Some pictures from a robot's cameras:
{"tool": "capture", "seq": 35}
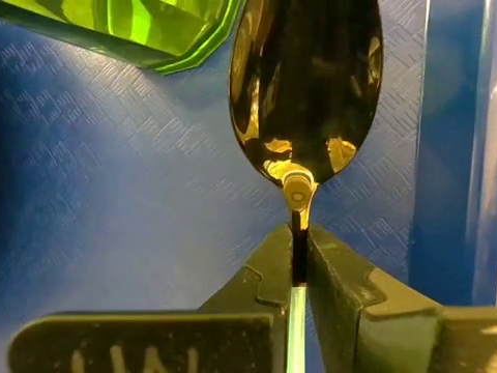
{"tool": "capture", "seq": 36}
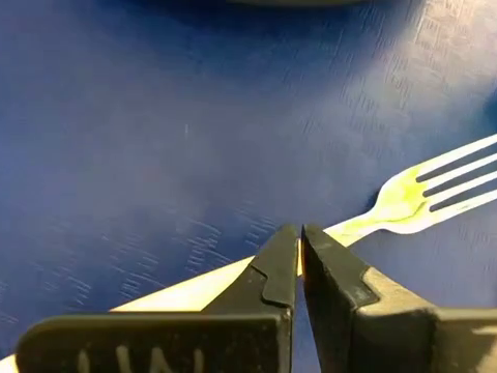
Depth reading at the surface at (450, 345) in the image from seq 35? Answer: 0.034 metres.
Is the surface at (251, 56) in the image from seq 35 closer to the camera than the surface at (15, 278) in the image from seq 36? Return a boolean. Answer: True
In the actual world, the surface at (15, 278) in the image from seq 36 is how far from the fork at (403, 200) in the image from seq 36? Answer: 0.143 metres.
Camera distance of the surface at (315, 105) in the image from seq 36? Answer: 0.135 metres.
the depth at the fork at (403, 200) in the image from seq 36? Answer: 0.133 metres.
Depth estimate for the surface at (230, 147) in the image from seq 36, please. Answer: 0.130 metres.
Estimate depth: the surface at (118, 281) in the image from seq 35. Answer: 0.154 metres.
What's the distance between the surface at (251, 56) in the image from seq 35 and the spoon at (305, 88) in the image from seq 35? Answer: 0.017 metres.
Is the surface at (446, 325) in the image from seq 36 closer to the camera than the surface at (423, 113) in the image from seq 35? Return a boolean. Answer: True
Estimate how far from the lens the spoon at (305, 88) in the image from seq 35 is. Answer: 0.094 metres.
